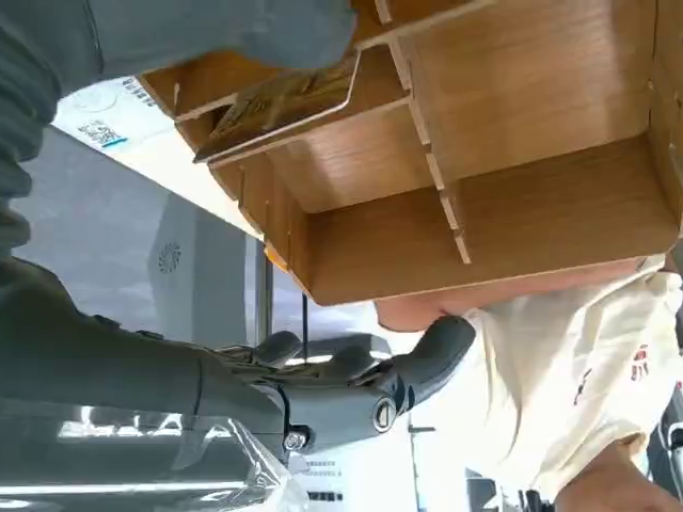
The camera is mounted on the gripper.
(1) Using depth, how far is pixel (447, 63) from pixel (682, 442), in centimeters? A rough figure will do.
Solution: I get 188 cm.
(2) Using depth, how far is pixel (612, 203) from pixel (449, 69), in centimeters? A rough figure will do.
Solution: I get 10 cm.
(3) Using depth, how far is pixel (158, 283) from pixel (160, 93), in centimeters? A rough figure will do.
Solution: I get 120 cm.
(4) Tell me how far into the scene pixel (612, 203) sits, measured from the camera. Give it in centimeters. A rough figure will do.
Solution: Maybe 23 cm.
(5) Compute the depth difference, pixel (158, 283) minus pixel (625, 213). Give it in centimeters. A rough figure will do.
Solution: It's 107 cm deeper.
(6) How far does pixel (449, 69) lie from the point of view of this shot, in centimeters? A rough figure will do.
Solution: I'd estimate 21 cm.
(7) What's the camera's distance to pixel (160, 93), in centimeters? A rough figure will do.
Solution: It's 19 cm away.
